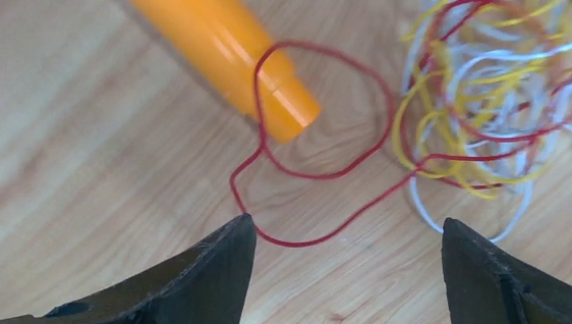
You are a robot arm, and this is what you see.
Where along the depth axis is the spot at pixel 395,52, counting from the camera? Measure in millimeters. 202 millimeters
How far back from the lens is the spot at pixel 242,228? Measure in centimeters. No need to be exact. 13 centimeters
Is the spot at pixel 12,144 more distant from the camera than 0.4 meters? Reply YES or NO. NO
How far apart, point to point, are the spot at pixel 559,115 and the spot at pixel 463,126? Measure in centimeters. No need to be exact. 5 centimeters
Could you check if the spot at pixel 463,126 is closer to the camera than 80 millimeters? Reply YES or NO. NO
